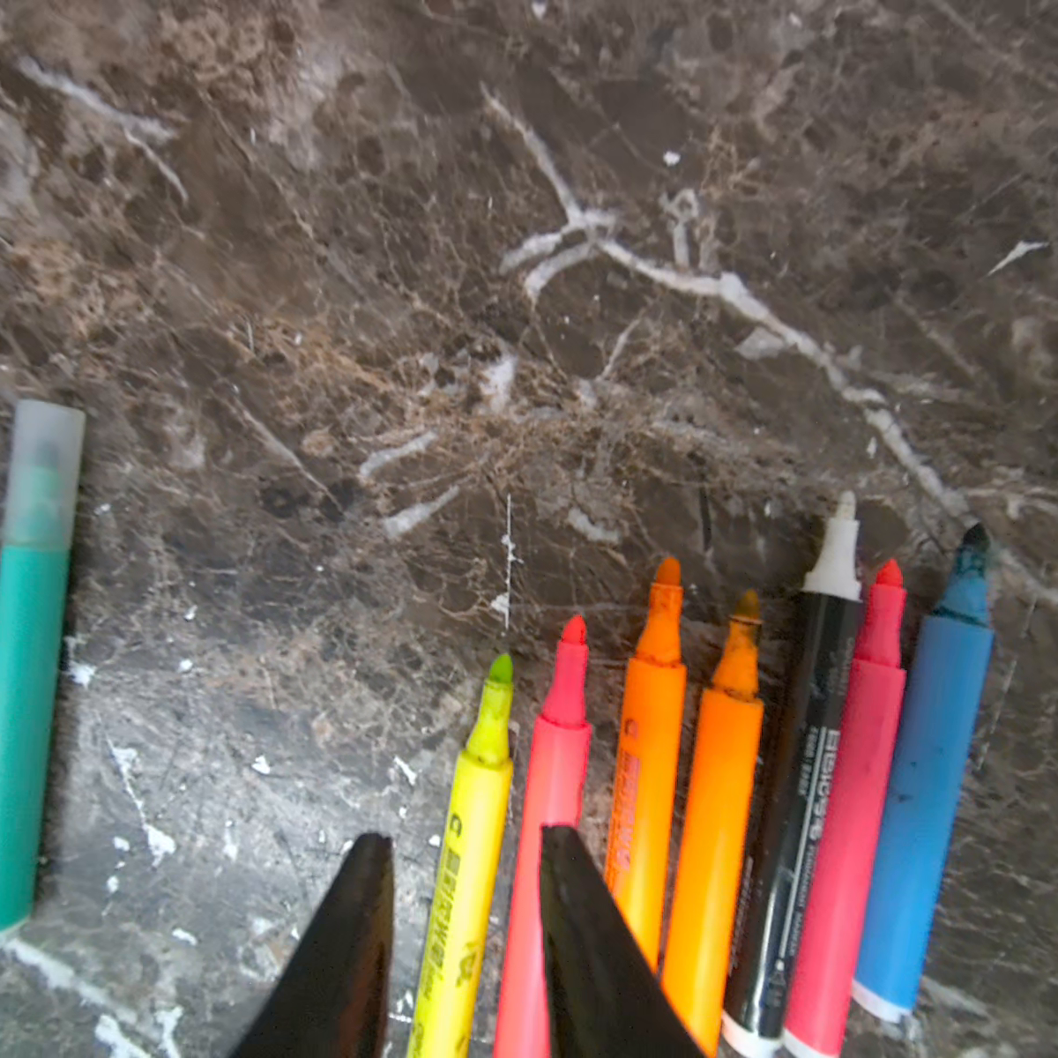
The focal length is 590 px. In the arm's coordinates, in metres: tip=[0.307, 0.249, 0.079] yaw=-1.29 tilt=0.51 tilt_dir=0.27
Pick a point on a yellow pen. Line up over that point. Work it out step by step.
Yellow pen: at (470, 853)
Spot straight below the gripper: (466, 746)
Gap right in the image: about 0.001 m
Gap up in the image: about -0.025 m
Image right, in the arm's axes = (cos(yaw), sin(yaw)) = (cos(-1.29), sin(-1.29)) = (0.277, -0.961)
Image up, in the arm's axes = (-sin(yaw), cos(yaw)) = (0.961, 0.277)
Move = gap right * image right + gap up * image up = 0.001 * (0.277, -0.961) + (-0.025) * (0.961, 0.277) = (-0.024, -0.008) m
Target = tip + move = (0.307, 0.249) + (-0.024, -0.008) = (0.283, 0.241) m
Distance to move = sqrt((-0.024)^2 + (-0.008)^2) = 0.025 m
Lined up before moving (within 0.02 m)? 0.025 >= 0.02, so no
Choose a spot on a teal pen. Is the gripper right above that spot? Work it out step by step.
Teal pen: at (23, 666)
Spot straight below the gripper: (466, 746)
Gap right in the image: about -0.115 m
Gap up in the image: about 0.019 m
Image right, in the arm's axes = (cos(yaw), sin(yaw)) = (cos(-1.29), sin(-1.29)) = (0.277, -0.961)
Image up, in the arm's axes = (-sin(yaw), cos(yaw)) = (0.961, 0.277)
Move = gap right * image right + gap up * image up = -0.115 * (0.277, -0.961) + 0.019 * (0.961, 0.277) = (-0.014, 0.116) m
Target = tip + move = (0.307, 0.249) + (-0.014, 0.116) = (0.293, 0.365) m
Distance to move = sqrt((-0.014)^2 + 0.116^2) = 0.117 m
Lined up (within 0.02 m)? 0.117 >= 0.02, so no
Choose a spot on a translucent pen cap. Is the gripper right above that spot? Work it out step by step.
Translucent pen cap: at (40, 497)
Spot straight below the gripper: (466, 746)
Gap right in the image: about -0.112 m
Gap up in the image: about 0.059 m
Image right, in the arm's axes = (cos(yaw), sin(yaw)) = (cos(-1.29), sin(-1.29)) = (0.277, -0.961)
Image up, in the arm's axes = (-sin(yaw), cos(yaw)) = (0.961, 0.277)
Move = gap right * image right + gap up * image up = -0.112 * (0.277, -0.961) + 0.059 * (0.961, 0.277) = (0.026, 0.124) m
Target = tip + move = (0.307, 0.249) + (0.026, 0.124) = (0.333, 0.373) m
Distance to move = sqrt(0.026^2 + 0.124^2) = 0.127 m
Lined up (within 0.02 m)? 0.127 >= 0.02, so no
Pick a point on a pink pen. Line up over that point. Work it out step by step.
Pink pen: at (816, 1011)
Spot straight below the gripper: (466, 746)
Gap right in the image: about 0.090 m
Gap up in the image: about -0.062 m
Image right, in the arm's axes = (cos(yaw), sin(yaw)) = (cos(-1.29), sin(-1.29)) = (0.277, -0.961)
Image up, in the arm's axes = (-sin(yaw), cos(yaw)) = (0.961, 0.277)
Move = gap right * image right + gap up * image up = 0.090 * (0.277, -0.961) + (-0.062) * (0.961, 0.277) = (-0.035, -0.104) m
Target = tip + move = (0.307, 0.249) + (-0.035, -0.104) = (0.272, 0.145) m
Distance to move = sqrt((-0.035)^2 + (-0.104)^2) = 0.110 m
Lined up before moving (within 0.02 m)? 0.110 >= 0.02, so no
